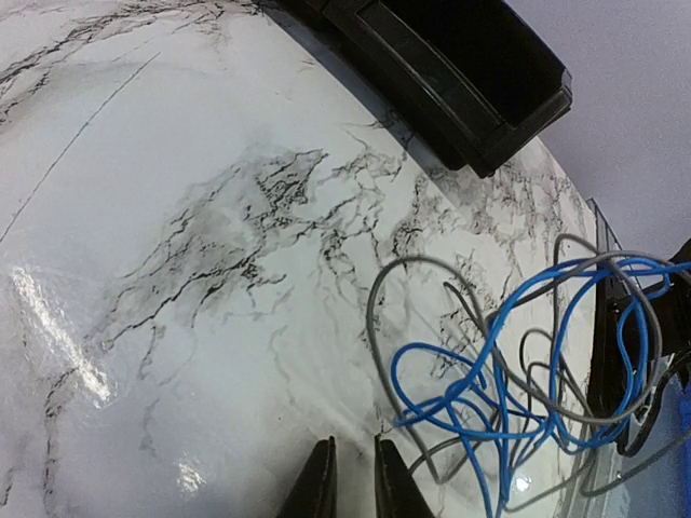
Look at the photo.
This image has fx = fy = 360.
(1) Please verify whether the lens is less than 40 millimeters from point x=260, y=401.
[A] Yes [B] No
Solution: [B]
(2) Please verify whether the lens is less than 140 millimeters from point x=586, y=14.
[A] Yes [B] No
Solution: [B]
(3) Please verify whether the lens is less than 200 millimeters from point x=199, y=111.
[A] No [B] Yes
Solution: [B]
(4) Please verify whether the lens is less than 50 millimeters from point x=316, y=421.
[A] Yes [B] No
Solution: [B]
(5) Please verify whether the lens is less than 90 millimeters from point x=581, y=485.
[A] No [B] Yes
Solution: [A]
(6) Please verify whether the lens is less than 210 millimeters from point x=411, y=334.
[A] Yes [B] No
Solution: [A]
